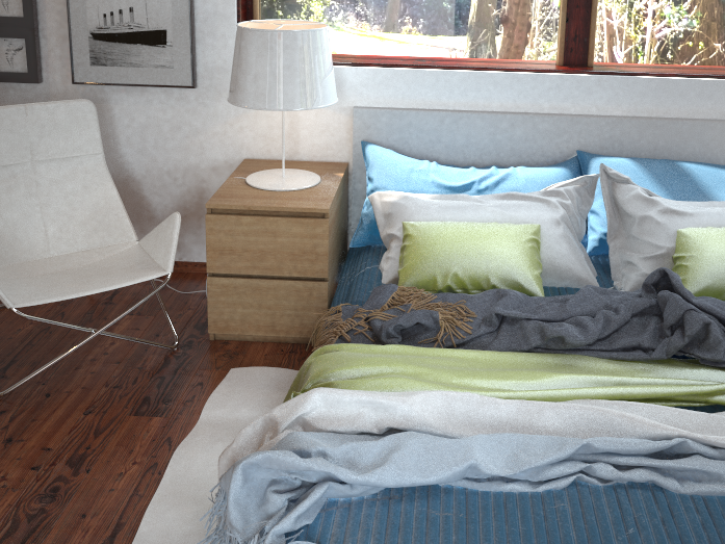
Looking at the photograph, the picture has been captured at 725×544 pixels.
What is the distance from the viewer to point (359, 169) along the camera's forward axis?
12.0ft

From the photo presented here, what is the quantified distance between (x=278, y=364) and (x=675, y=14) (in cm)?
206

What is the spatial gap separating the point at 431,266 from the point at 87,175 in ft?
4.52

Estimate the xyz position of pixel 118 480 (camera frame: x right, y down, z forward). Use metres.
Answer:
(-0.65, 0.55, 2.59)

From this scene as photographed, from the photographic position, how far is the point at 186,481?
256cm

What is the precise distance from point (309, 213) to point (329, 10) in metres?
0.98

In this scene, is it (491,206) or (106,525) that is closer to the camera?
(106,525)

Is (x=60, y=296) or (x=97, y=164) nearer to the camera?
(x=60, y=296)

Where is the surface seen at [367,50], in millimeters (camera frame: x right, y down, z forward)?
(19, -908, 3657)

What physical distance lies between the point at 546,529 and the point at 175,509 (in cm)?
99

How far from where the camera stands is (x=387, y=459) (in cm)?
198

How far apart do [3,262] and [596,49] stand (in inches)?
93.3

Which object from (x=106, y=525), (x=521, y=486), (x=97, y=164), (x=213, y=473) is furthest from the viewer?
(x=97, y=164)

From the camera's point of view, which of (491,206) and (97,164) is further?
(97,164)

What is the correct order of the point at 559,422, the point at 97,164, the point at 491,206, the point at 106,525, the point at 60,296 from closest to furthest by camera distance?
1. the point at 559,422
2. the point at 106,525
3. the point at 60,296
4. the point at 491,206
5. the point at 97,164

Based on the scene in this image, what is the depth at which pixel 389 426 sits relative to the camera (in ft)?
7.03

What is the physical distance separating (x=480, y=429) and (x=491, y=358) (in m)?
0.29

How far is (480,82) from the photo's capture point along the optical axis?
352cm

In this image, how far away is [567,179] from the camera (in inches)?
135

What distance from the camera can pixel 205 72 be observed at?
142 inches

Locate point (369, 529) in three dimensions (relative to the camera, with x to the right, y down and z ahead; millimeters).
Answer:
(17, 505, 1910)

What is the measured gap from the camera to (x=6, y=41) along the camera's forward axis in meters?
3.61

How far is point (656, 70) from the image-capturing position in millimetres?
3516
